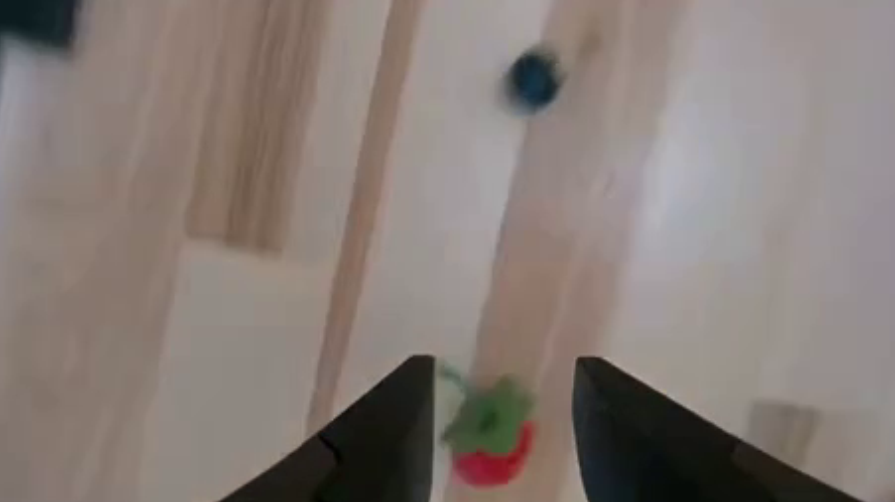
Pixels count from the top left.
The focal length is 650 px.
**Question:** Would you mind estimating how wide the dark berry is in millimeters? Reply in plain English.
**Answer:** The span of the dark berry from edge to edge is 19 mm.

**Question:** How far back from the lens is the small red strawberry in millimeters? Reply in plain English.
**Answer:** The estimated depth of the small red strawberry from the camera is 181 mm.

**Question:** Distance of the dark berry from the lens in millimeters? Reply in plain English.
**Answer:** The camera is separated from the dark berry by 182 mm.

